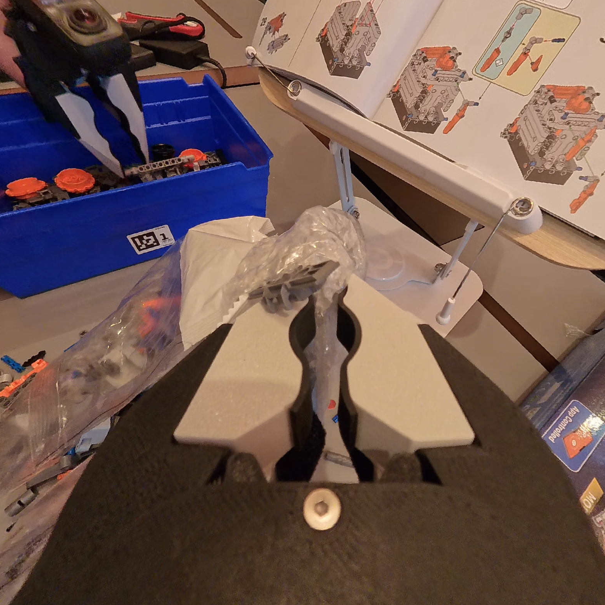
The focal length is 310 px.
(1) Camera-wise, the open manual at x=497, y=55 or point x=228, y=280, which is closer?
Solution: point x=228, y=280
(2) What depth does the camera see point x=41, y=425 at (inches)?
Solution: ~10.6 in
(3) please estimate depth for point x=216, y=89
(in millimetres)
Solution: ~401 mm
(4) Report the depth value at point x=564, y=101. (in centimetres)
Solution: ~17.1 cm
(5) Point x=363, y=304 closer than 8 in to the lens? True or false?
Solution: true
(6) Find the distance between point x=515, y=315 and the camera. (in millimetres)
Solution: ~341 mm
